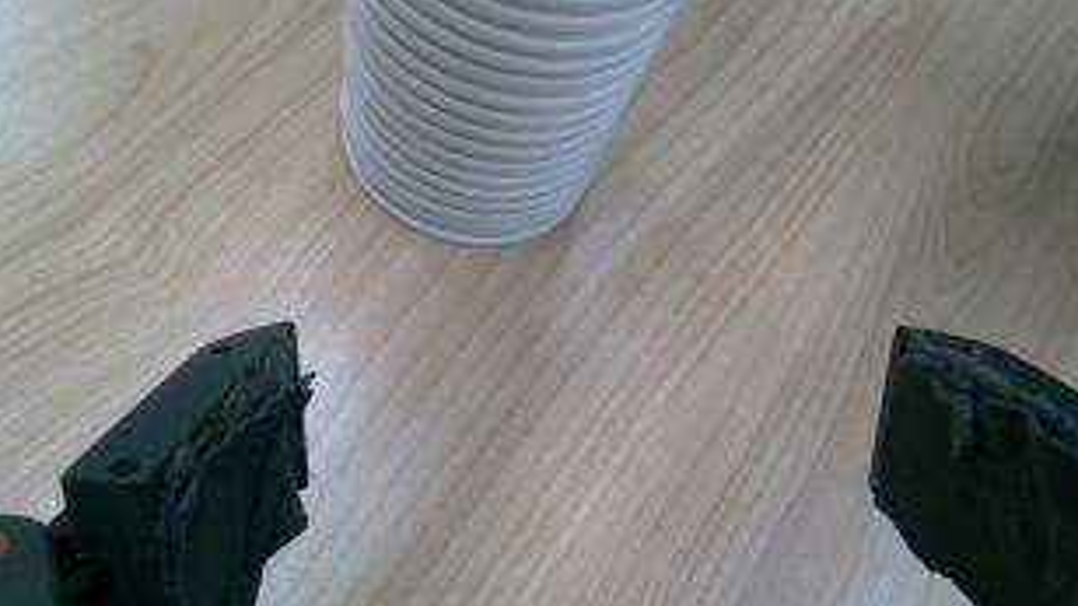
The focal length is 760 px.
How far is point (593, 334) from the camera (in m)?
0.203
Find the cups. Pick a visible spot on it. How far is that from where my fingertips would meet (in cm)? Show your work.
Where the fingertips would meet: at (579, 408), depth ≈ 11.4 cm
Cups: at (502, 96), depth ≈ 15.7 cm
Ahead = object depth − fingertip depth = 15.7 − 11.4 = 4.3 cm
Right of the fingertips ≈ -1.2 cm
Down from the fingertips ≈ -6.2 cm
Straight-line distance = √(ahead² + right² + down²) = √(4.3² + (-1.2)² + (-6.2)²) = 7.6 cm
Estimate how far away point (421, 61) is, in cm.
15.5
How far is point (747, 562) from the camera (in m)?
0.186
